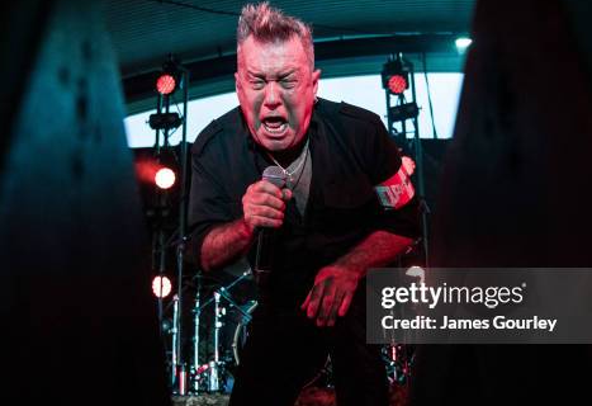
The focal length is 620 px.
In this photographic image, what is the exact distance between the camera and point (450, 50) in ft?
36.9

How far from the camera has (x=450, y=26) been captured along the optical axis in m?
11.2

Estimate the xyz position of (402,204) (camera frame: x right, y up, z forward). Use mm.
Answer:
(405, -7, 2354)

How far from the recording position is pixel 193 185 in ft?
8.47

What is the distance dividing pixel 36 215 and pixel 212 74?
10.9m

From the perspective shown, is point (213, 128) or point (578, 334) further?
point (213, 128)

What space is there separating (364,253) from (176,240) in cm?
686

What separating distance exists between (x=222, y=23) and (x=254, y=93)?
8499 millimetres

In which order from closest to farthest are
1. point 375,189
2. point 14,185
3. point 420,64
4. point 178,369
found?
point 14,185 < point 375,189 < point 178,369 < point 420,64

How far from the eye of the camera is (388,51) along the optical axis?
11.1 meters

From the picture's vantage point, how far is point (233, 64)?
436 inches

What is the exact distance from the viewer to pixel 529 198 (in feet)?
2.07

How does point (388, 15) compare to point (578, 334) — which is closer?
point (578, 334)

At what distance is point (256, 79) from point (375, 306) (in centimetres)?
99

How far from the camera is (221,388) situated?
26.7 feet

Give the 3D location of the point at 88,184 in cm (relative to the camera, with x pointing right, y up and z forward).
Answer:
(-26, 2, 76)

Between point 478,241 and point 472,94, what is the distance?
191 mm

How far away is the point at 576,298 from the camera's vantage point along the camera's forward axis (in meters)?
0.63

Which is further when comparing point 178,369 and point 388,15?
point 388,15

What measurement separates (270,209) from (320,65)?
32.5 feet

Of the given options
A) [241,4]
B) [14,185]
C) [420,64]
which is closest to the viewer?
[14,185]

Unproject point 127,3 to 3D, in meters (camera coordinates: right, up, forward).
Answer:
(-2.60, 3.07, 9.61)

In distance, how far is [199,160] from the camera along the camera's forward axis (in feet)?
8.49
